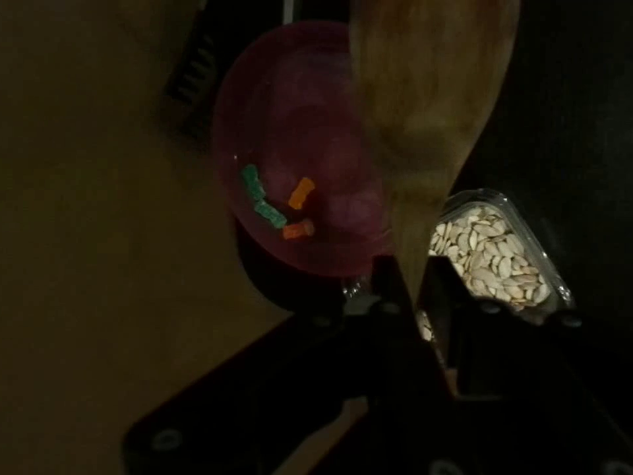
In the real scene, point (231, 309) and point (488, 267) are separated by 11.9 inches, point to point.
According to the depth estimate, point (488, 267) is 17.4 inches from the camera.
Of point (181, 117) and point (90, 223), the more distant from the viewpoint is point (181, 117).
